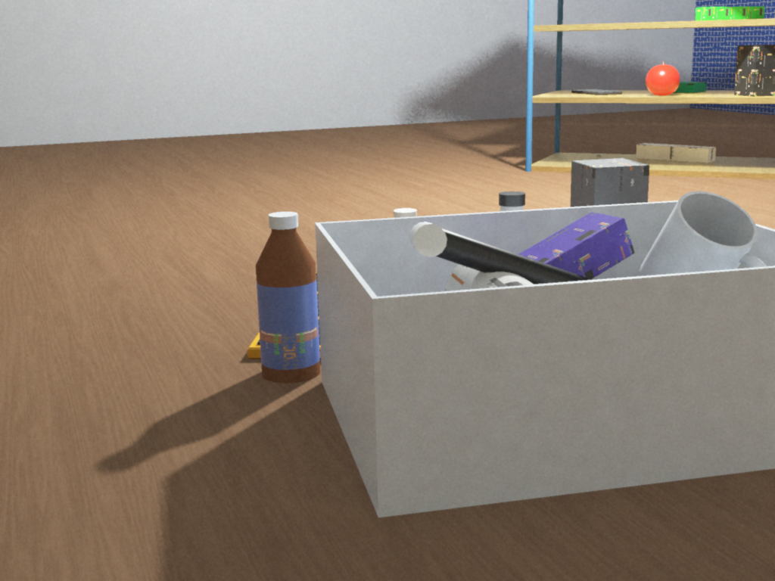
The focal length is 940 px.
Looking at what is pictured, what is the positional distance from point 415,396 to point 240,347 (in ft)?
1.522

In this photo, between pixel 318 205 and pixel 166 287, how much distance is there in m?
0.723

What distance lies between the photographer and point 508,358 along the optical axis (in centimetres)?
69.4

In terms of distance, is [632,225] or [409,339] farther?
[632,225]

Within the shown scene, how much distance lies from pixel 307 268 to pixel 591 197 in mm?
377

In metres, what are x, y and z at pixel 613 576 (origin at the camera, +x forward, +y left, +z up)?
(0.620, -0.149, -0.188)

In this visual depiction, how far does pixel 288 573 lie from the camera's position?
2.074 feet

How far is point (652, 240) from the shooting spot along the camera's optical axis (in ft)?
3.354

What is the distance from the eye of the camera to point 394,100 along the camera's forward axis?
4.003m

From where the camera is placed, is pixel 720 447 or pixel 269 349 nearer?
pixel 720 447

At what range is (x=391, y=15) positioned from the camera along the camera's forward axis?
391.2cm

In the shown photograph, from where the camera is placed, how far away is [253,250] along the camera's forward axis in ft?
5.335

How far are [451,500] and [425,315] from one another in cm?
14.9

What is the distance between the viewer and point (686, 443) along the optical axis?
744 millimetres

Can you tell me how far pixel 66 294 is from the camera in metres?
1.365

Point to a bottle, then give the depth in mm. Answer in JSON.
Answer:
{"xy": [287, 304], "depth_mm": 965}

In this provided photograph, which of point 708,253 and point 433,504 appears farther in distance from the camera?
point 708,253

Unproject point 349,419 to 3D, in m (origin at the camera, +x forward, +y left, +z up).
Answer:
(0.814, 0.033, -0.112)
